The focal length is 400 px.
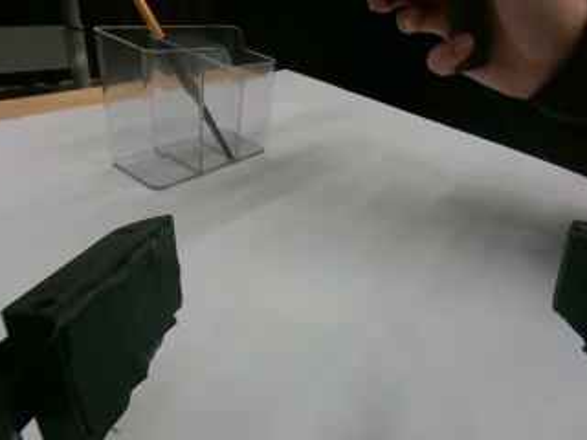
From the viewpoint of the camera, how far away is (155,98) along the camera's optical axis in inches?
10.76

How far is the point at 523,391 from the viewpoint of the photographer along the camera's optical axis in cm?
19.9

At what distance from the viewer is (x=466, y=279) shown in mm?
270

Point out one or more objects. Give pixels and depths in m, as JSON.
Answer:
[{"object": "brush", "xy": [186, 77], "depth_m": 0.284}, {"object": "holder", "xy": [186, 101], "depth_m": 0.293}]

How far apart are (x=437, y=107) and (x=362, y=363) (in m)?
0.542

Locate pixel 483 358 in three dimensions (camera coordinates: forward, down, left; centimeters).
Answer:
(21.4, 7.8, -10.7)

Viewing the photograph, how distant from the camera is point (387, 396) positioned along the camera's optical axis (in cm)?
18.8

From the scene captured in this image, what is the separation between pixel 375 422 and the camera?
17.6cm

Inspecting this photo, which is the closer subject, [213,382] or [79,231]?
[213,382]

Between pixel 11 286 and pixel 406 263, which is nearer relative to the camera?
pixel 11 286

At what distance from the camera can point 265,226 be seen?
291mm

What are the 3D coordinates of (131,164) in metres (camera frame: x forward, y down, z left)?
(0.317, -0.043, 0.123)

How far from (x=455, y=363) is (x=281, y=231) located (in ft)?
0.469

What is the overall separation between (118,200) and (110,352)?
246 millimetres

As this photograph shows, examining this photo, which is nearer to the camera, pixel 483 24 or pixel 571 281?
pixel 571 281

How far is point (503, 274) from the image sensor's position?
11.08 inches

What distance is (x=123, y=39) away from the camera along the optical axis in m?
0.295

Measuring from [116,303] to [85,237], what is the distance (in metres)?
0.209
